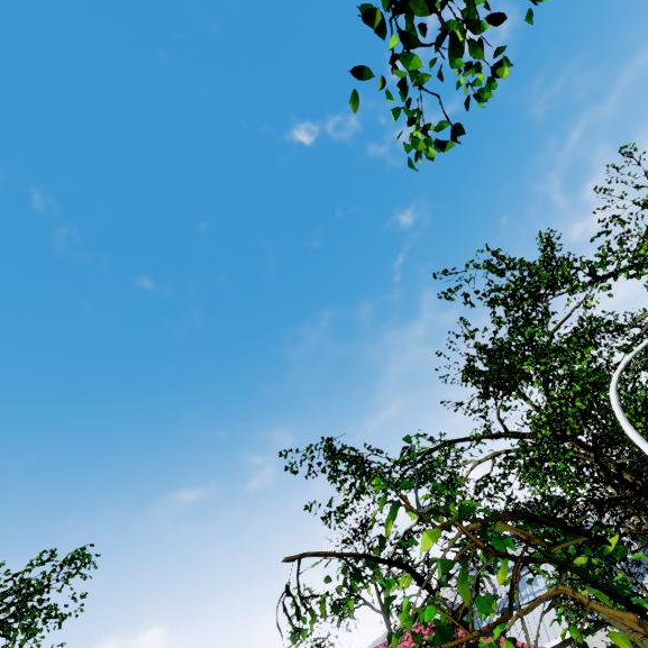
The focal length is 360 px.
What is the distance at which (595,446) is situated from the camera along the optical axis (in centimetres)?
1056

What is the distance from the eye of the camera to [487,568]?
303 centimetres

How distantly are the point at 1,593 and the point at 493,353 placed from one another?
21.7 meters

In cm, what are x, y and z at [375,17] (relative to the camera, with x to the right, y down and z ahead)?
(27, -158, 188)

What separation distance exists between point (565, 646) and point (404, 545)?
27825 mm

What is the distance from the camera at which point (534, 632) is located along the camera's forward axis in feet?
71.3

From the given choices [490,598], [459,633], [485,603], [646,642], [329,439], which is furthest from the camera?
[459,633]

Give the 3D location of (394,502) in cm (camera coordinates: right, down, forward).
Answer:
(41, 103, 205)

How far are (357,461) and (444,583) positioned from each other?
10976mm

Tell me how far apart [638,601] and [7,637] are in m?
23.6

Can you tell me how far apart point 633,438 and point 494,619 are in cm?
2571

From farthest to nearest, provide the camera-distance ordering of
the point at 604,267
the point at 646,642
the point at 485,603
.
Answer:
the point at 604,267 → the point at 485,603 → the point at 646,642

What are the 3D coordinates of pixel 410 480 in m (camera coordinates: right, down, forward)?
(4.34, 7.87, 17.83)

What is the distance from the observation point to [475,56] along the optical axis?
209cm

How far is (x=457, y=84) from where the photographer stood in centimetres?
353

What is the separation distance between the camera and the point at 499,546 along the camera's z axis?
211 cm

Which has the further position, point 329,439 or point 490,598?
point 329,439

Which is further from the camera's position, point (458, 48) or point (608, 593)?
point (458, 48)

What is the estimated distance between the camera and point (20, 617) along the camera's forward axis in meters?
15.4

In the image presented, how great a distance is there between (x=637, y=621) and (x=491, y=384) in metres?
13.8

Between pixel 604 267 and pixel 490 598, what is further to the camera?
pixel 604 267

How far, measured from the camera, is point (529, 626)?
22260 mm

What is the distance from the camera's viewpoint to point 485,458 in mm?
16830
